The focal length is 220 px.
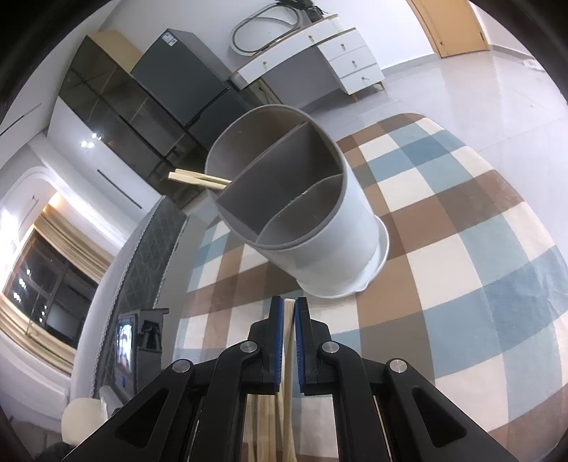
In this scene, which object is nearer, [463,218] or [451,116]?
[463,218]

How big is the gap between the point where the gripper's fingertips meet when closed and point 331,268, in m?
0.064

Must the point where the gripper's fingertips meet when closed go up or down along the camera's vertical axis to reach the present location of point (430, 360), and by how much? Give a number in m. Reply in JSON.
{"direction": "down", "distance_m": 0.058}

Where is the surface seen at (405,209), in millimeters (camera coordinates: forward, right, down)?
(238, 141, -46)

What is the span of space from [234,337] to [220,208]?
0.190 meters

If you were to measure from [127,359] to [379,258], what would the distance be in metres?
0.255

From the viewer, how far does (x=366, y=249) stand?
18.6 centimetres

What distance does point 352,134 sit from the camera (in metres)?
0.411

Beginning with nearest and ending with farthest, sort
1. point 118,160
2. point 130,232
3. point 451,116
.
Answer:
point 451,116, point 118,160, point 130,232

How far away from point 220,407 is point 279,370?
0.028 metres

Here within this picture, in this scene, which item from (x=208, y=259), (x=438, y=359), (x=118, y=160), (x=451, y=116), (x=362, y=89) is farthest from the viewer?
(x=118, y=160)

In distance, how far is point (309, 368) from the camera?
72 millimetres

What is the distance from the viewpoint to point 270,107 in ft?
0.567

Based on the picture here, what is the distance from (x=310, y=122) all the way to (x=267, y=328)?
0.159 m

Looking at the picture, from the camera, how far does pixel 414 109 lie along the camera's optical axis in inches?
36.99

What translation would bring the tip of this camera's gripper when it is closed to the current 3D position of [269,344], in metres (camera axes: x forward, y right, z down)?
(-0.048, -0.009, 0.003)

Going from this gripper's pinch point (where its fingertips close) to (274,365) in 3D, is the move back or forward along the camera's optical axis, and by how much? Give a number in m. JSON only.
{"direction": "back", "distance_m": 0.058}

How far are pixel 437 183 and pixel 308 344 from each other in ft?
0.852

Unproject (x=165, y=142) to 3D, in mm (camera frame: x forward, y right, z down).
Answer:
(1593, -1128, -946)

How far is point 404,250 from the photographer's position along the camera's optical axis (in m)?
0.211

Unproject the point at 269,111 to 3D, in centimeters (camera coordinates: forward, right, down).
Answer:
(17.6, -1.9, -12.7)

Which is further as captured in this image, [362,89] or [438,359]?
[362,89]

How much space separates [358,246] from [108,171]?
2740mm

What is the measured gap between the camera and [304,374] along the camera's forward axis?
0.070 meters

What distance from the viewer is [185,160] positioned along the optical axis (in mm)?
1761

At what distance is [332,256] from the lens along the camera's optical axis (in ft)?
0.558
